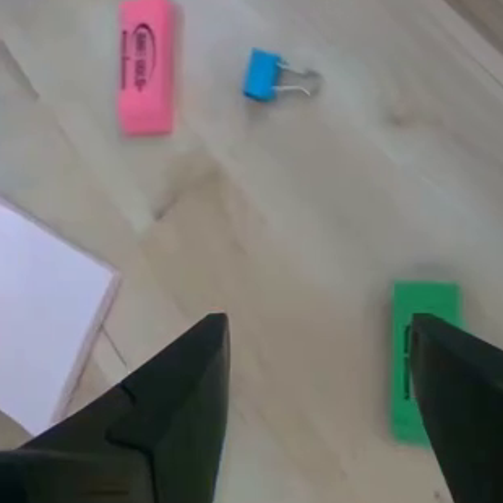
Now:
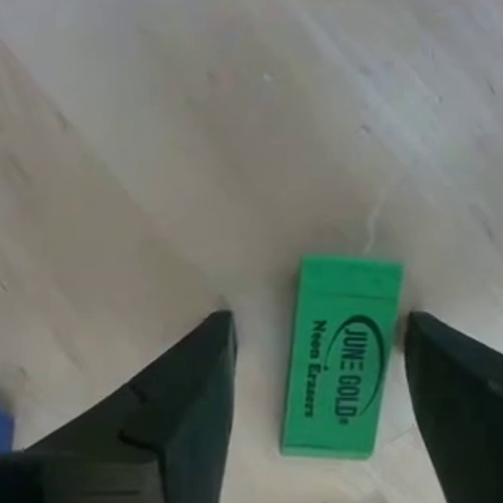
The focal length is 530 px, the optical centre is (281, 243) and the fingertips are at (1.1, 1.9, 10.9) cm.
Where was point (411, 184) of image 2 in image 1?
[464, 237]
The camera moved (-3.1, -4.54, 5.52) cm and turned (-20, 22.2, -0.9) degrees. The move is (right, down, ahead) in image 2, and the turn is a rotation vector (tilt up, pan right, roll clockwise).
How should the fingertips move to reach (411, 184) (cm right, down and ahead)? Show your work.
Same point in image 1: (464, 237)
Lens distortion: small
Without the rotation = (464, 237) rotated by (20, -22.2, 0.9) degrees = (256, 48)
Disparity in x = 256 − 411 = -155 px
Pixels from centre = 256 − 281 = -25 px
Depth = (focal length × move right − pixels from centre × move ahead) ÷ disparity = (530 × (-3.1) − (-25) × 5.52) ÷ (-155) = (-1643 − (-138)) ÷ (-155) = -1505 ÷ (-155) = 9.7 cm
Right of the camera = (x − centre x) × depth ÷ focal length = (411 − 281) × 9.7 ÷ 530 = 2.4 cm
Down from the camera = (y − centre y) × depth ÷ focal length = (184 − 243) × 9.7 ÷ 530 = -1.1 cm
From the fingertips = (right, down, depth) − fingertips = (2.4, -1.1, 9.7) − (1.1, 1.9, 10.9) = (1.3, -3.0, -1.2) cm
Would the fingertips close on that exact spot? no
